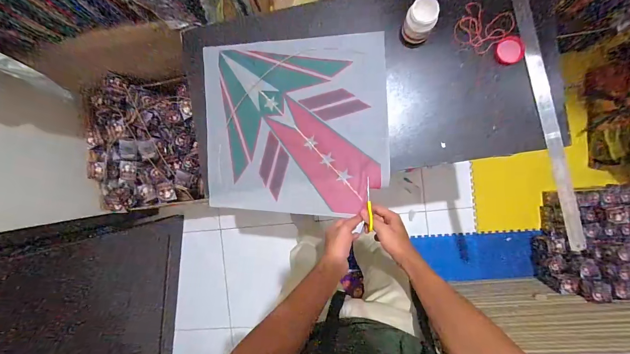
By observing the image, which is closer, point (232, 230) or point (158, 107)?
point (158, 107)

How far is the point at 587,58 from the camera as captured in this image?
4.036 feet

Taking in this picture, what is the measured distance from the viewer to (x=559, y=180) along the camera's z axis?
1.912 ft

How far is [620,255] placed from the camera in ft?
3.17

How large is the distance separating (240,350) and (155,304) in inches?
50.81

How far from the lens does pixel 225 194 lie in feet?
2.17

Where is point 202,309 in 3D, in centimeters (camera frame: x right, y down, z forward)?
(-58.4, 68.8, 149.3)

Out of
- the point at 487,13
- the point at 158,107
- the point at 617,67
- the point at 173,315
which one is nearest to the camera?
the point at 487,13

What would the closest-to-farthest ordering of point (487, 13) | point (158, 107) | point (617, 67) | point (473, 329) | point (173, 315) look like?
point (473, 329), point (487, 13), point (158, 107), point (617, 67), point (173, 315)

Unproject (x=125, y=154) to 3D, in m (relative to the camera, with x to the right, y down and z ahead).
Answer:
(-0.661, -0.077, 0.998)

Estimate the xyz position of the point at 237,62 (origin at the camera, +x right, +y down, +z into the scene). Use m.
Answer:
(-0.180, -0.264, 0.662)

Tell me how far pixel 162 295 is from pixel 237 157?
1162mm

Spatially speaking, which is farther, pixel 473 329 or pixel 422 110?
pixel 422 110

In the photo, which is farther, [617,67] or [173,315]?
[173,315]

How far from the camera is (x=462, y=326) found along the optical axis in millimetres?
400

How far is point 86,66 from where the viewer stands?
0.83 m

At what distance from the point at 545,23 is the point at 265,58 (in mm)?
585

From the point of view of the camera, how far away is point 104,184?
3.399 feet

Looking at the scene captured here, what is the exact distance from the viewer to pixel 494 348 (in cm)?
35.5

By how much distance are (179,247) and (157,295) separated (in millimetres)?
245

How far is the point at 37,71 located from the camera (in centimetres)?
75.5

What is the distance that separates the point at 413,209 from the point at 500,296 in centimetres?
47.1

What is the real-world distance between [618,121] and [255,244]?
162.8 cm
